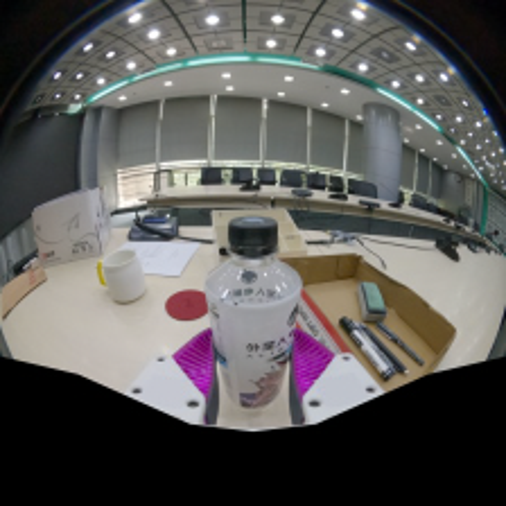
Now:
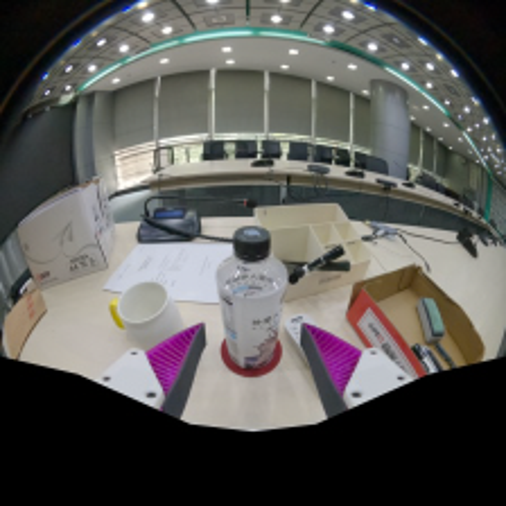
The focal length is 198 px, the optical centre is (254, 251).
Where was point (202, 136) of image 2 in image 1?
[201, 162]
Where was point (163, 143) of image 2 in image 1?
[164, 166]
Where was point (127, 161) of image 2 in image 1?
[128, 181]
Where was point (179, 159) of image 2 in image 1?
[178, 183]
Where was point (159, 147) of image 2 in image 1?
[159, 170]
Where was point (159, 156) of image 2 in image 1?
[159, 179]
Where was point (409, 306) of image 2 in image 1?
[349, 291]
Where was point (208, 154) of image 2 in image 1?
[205, 179]
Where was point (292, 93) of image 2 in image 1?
[288, 121]
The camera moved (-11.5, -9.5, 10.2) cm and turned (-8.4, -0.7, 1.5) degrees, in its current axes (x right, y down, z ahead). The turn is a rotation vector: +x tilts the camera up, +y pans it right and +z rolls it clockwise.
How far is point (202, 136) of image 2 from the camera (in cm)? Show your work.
Same point in image 1: (201, 162)
Lens distortion: too large to triangulate
Depth ≈ 408.2 cm
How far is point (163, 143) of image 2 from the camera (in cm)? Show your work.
Same point in image 1: (164, 166)
Lens distortion: too large to triangulate
Depth ≈ 392.9 cm
